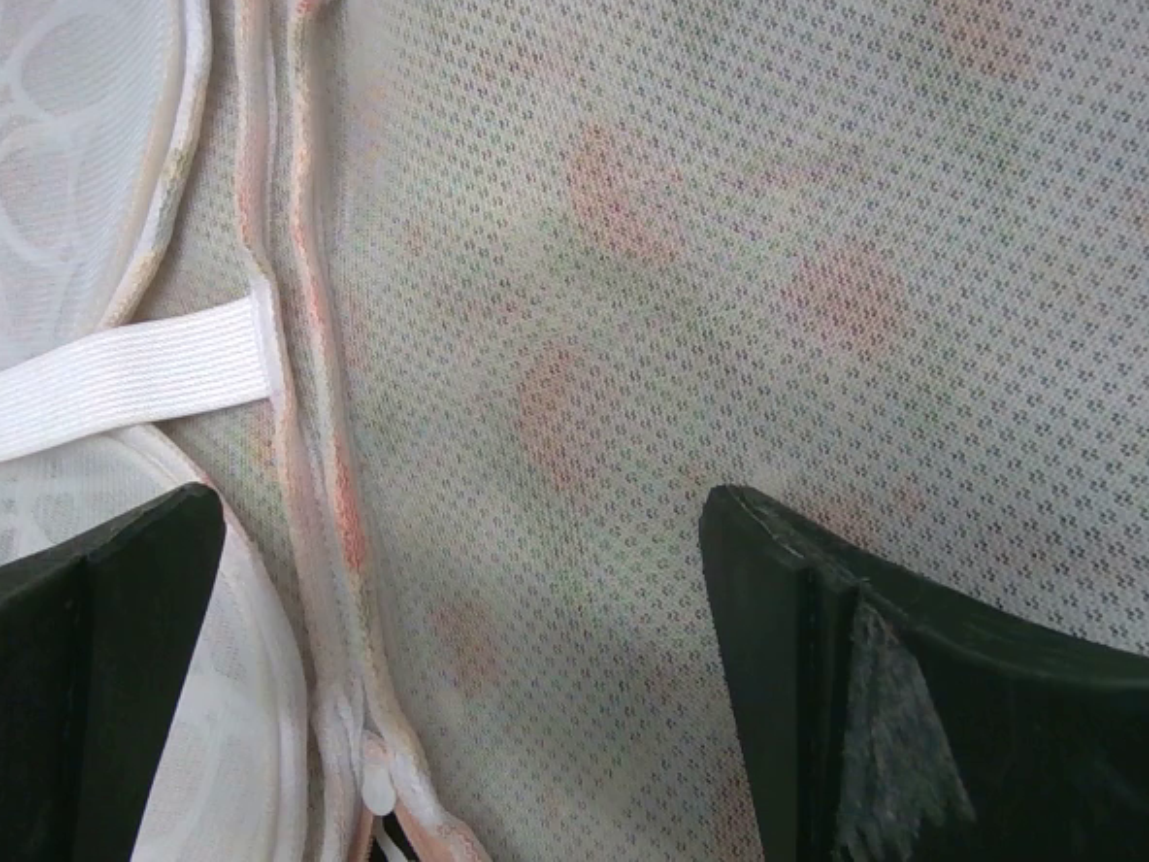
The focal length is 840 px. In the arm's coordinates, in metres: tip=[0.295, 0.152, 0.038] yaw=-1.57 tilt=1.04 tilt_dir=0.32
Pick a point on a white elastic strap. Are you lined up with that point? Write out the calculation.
White elastic strap: pixel (169, 367)
Going straight down, the gripper lands at: (520, 498)
Offset right in the picture ≈ -0.072 m
Offset up in the picture ≈ 0.029 m
Picture right, in the arm's axes = (cos(yaw), sin(yaw)) = (cos(-1.57), sin(-1.57)) = (0.001, -1.000)
Picture up, in the arm's axes = (-sin(yaw), cos(yaw)) = (1.000, 0.001)
Move = offset right × picture right + offset up × picture up = -0.072 × (0.001, -1.000) + 0.029 × (1.000, 0.001) = (0.029, 0.072) m
Goal = tip + move = (0.295, 0.152) + (0.029, 0.072) = (0.324, 0.224) m
Distance to move = √(0.029² + 0.072²) = 0.078 m
Lined up (within 0.02 m)? 0.078 ≥ 0.02, so no
